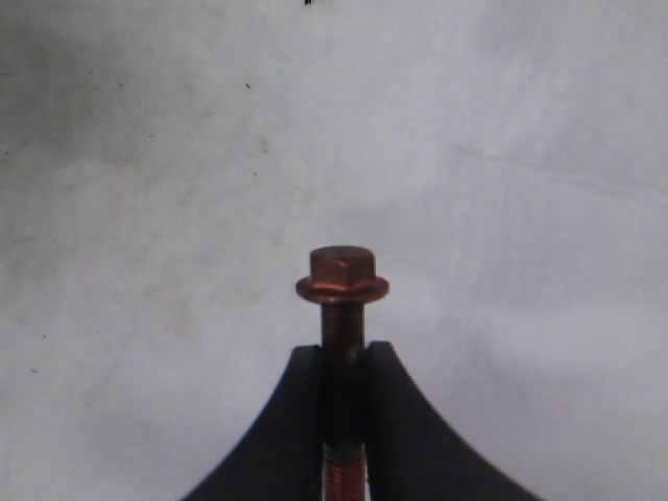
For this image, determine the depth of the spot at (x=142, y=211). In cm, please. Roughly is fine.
22 centimetres

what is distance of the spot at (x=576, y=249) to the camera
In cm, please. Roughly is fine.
22 centimetres

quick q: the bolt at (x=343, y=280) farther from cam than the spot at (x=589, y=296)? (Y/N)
N

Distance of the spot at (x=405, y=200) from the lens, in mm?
220 millimetres

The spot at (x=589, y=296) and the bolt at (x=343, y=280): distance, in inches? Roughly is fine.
6 inches

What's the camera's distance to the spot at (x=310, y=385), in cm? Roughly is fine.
10 centimetres

